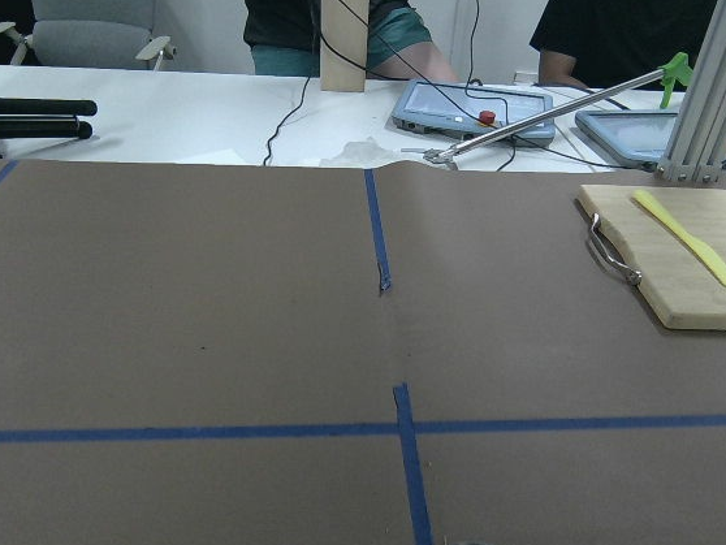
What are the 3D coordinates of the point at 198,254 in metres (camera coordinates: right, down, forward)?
(-0.150, -0.017, 0.557)

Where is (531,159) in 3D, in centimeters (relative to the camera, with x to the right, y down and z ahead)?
(28.9, -19.4, 102.7)

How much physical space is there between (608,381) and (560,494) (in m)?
0.116

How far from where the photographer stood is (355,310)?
19.70 inches

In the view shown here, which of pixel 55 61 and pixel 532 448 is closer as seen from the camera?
pixel 532 448

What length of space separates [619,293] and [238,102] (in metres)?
0.879

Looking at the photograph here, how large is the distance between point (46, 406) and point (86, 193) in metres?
0.304

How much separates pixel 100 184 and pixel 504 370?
47.3 centimetres

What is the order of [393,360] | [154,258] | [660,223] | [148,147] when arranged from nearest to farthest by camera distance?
[393,360] → [154,258] → [660,223] → [148,147]

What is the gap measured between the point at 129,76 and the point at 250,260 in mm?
923

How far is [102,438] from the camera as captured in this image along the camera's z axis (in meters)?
0.383

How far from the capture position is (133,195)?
0.643 metres

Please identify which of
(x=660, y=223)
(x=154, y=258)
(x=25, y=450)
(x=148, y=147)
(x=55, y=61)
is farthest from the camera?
(x=55, y=61)

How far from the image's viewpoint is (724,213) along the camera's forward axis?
638 mm

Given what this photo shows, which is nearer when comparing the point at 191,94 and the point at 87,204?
the point at 87,204

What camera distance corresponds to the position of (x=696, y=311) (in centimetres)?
48.9

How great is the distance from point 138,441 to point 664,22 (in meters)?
1.658

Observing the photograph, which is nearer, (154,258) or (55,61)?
(154,258)

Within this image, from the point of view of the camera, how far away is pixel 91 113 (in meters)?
0.976

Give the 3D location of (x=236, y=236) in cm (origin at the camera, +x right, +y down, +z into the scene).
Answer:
(-12.2, -3.5, 58.7)

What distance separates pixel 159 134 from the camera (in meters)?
1.040

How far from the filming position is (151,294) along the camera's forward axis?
1.656 feet

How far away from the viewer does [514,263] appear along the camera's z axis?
0.568 meters
